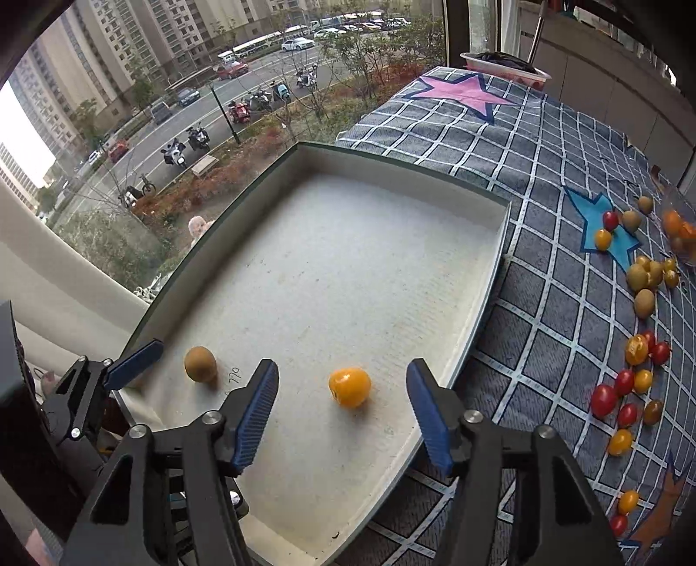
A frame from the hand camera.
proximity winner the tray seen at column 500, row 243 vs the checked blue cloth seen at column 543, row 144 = tray
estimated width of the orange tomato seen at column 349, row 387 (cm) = 2.4
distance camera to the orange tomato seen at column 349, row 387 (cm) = 14.0
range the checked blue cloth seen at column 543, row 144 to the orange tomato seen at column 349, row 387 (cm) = 37.9
